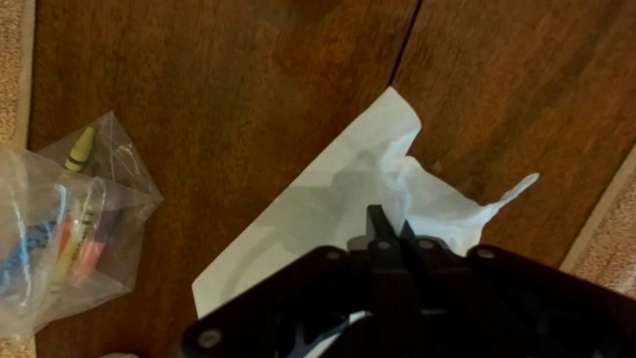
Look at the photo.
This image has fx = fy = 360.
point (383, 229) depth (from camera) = 14.2 cm
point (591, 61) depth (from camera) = 18.8 cm
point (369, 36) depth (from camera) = 18.3 cm
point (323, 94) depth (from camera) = 19.3 cm
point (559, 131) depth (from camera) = 20.1 cm
